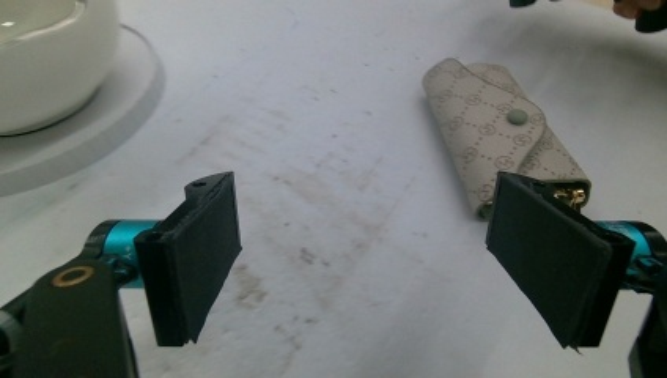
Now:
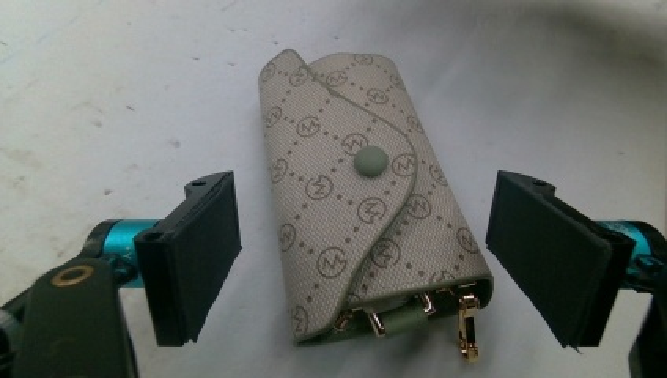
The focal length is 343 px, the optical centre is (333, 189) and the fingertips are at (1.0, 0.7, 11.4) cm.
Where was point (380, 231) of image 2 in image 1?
[529, 149]
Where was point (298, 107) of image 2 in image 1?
[463, 90]
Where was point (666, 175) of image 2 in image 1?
out of view
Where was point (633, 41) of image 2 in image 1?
out of view
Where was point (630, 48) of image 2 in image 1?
out of view
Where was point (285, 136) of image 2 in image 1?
[457, 105]
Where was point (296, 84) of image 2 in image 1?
[459, 77]
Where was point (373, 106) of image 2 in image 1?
[510, 91]
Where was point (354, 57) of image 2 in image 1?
[488, 66]
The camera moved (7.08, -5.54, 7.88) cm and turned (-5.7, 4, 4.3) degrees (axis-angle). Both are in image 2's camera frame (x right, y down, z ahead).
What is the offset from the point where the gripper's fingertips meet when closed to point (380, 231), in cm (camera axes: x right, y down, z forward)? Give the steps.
Same point in image 1: (529, 149)
Lens distortion: small
Corrected for the turn = (529, 149) rotated by (5.7, -4, -4.3) degrees = (497, 102)
Parallax in y = 102 - 231 = -129 px
Pixels from centre = 102 - 189 = -87 px
Depth = (focal length * move down - pixels from centre * move ahead) / parallax = (343 * (-5.54) - (-87) * 7.88) / (-129) = (-1900.22 - (-685.56)) / (-129) = -1214.66 / (-129) = 9.4 cm
Right of the camera = (x - centre x) * depth / focal length = (380 - 333) * 9.4 / 343 = 1.3 cm
Down from the camera = (y - centre y) * depth / focal length = (231 - 189) * 9.4 / 343 = 1.2 cm
From the fingertips = (right, down, depth) - fingertips = (1.3, 1.2, 9.4) - (1.0, 0.7, 11.4) = (0.3, 0.5, -2.0) cm
If I closed now, would that point be between the fingertips? yes
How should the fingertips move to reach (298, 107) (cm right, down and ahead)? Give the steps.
Same point in image 1: (463, 90)
Lens distortion: small
Corrected for the turn = (463, 90) rotated by (5.7, -4, -4.3) degrees = (431, 46)
Parallax in x = 431 - 298 = 133 px
Pixels from centre = 431 - 333 = 98 px
Depth = (focal length * move right - pixels from centre * move ahead) / parallax = (343 * 7.08 - 98 * 7.88) / 133 = (2428.44 - 772.24) / 133 = 1656.2 / 133 = 12.5 cm
Right of the camera = (x - centre x) * depth / focal length = (298 - 333) * 12.5 / 343 = -1.3 cm
Down from the camera = (y - centre y) * depth / focal length = (107 - 189) * 12.5 / 343 = -3.0 cm
From the fingertips = (right, down, depth) - fingertips = (-1.3, -3.0, 12.5) - (1.0, 0.7, 11.4) = (-2.3, -3.7, 1.1) cm
If I closed now, would that point be between the fingertips? no
